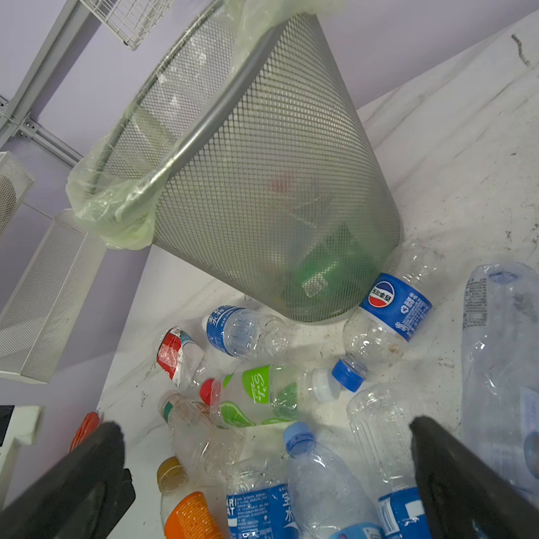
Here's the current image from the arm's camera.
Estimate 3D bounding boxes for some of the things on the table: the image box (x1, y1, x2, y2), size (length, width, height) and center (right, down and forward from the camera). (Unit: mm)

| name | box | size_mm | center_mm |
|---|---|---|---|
| clear plastic bottle | [332, 243, 444, 392] | [150, 46, 58] | [126, 52, 314] |
| clear plastic bottle | [200, 364, 342, 428] | [173, 51, 59] | [3, 143, 363] |

